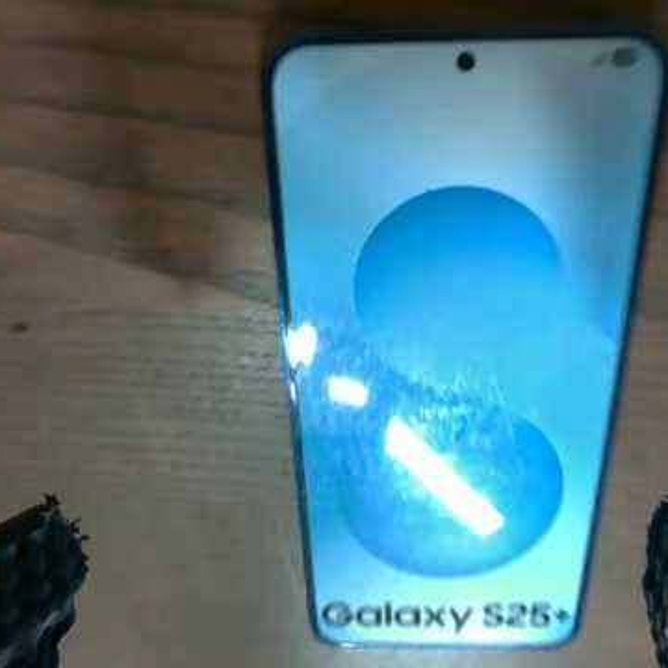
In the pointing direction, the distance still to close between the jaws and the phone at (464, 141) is 5.0 cm.
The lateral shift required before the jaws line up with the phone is 1.9 cm to the right.
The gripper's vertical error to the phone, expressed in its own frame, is 5.5 cm up.
